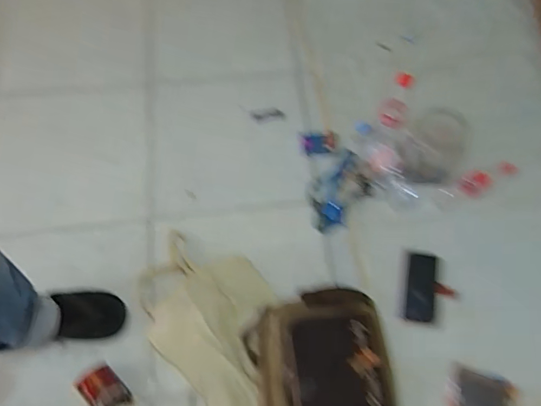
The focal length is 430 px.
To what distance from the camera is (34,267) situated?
3.128 feet

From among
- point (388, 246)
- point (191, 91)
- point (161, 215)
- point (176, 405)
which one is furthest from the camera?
point (191, 91)

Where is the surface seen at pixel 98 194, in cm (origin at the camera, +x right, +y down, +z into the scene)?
(-47.5, -2.1, 126.0)

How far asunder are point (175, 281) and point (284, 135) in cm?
46.3

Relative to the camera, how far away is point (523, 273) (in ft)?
3.015

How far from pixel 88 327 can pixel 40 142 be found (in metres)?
0.599

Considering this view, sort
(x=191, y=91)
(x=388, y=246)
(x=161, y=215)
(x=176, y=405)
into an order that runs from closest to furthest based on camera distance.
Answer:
(x=176, y=405)
(x=388, y=246)
(x=161, y=215)
(x=191, y=91)

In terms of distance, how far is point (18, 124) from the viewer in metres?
1.261

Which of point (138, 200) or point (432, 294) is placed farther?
point (138, 200)

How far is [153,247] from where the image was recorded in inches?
38.95

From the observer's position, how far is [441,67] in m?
1.101

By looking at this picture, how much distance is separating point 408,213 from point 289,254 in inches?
11.81

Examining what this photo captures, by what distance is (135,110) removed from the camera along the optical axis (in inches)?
48.99

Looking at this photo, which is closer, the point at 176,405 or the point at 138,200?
the point at 176,405

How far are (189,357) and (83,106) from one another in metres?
0.781

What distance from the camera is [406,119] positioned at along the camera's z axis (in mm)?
1000

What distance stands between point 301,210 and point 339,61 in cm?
46.3

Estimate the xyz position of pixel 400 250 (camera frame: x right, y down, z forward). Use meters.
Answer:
(0.300, 0.110, 0.950)

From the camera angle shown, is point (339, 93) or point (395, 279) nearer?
point (395, 279)

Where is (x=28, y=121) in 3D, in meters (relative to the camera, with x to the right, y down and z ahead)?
(-0.650, -0.217, 1.261)

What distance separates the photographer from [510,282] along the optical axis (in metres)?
0.916

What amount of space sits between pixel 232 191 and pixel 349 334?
49.8 centimetres

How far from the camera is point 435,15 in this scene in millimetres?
1218
